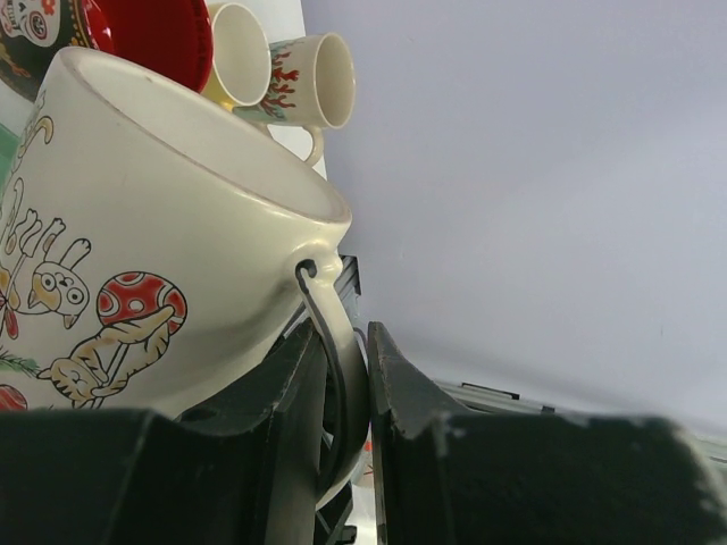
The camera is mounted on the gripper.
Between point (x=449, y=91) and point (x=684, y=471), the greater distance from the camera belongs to point (x=449, y=91).
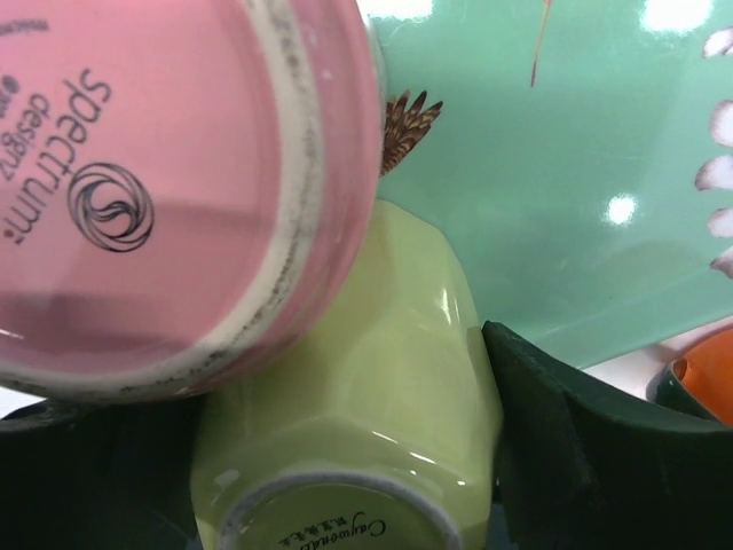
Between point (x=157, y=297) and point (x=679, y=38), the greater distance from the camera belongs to point (x=679, y=38).
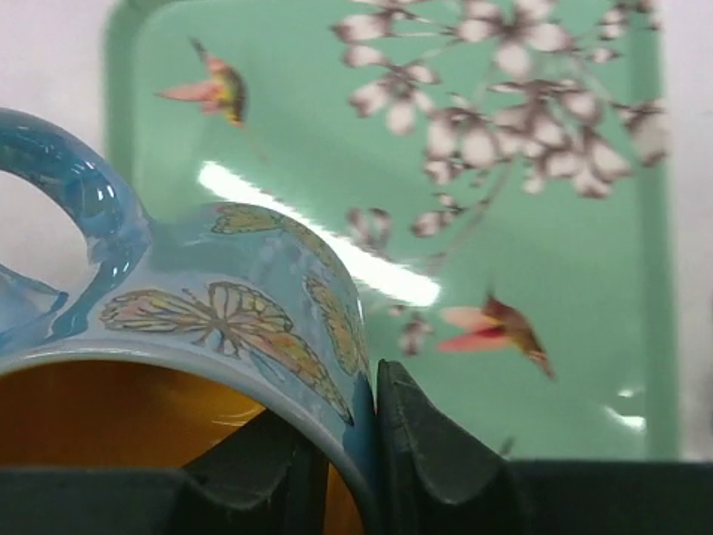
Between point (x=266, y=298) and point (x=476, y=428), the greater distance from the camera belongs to point (x=476, y=428).
